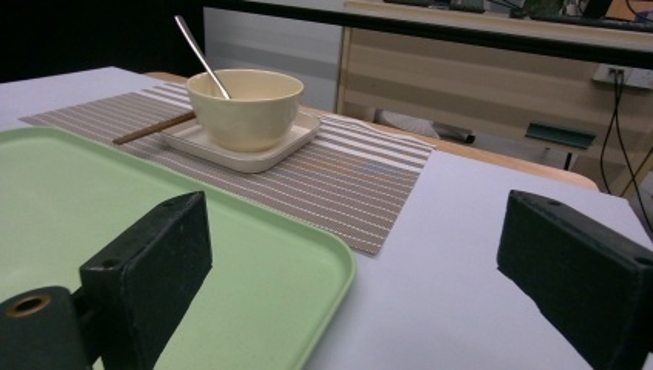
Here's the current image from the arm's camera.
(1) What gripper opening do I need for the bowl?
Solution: 10.0 cm
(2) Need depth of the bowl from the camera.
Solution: 31.9 cm
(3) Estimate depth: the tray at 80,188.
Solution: 27.7 cm
